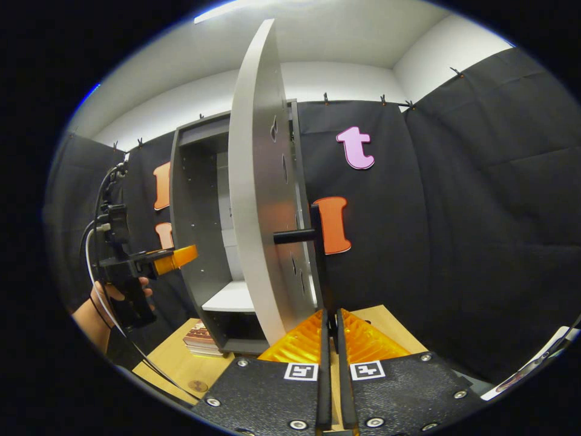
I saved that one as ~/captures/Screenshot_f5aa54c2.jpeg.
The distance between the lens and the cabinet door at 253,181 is 10.3 cm.
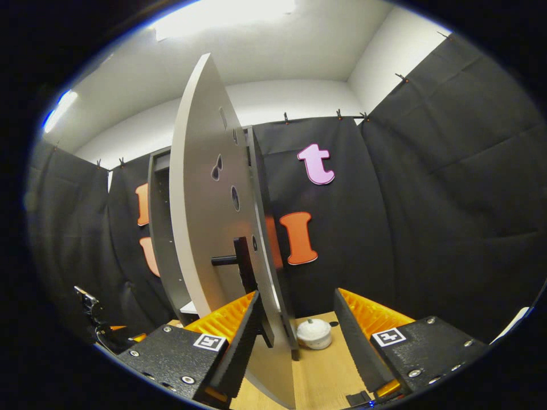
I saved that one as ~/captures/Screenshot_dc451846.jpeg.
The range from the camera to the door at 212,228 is 18.1 cm.
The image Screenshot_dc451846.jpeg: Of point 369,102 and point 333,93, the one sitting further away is point 333,93.
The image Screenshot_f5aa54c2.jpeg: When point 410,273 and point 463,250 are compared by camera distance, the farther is point 410,273.
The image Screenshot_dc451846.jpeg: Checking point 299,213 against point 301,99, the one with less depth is point 299,213.
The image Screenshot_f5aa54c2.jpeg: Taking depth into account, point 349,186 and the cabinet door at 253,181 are 78.0 cm apart.
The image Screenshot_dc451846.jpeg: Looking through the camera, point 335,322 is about 63.1 cm away.
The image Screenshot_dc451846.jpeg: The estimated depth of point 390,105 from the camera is 69.4 cm.
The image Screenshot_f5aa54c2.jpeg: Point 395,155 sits 80.8 cm from the camera.
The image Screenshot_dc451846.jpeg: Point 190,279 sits 12.4 cm from the camera.
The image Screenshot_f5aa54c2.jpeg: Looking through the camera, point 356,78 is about 88.1 cm away.
